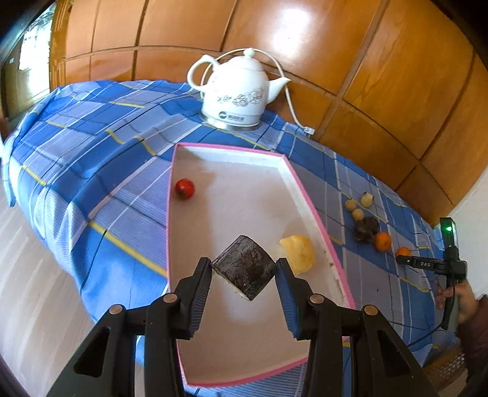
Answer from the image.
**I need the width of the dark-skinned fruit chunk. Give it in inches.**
About 1.3 in across.

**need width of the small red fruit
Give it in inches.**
It measures about 1.0 in.

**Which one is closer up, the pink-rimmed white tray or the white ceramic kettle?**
Closer: the pink-rimmed white tray

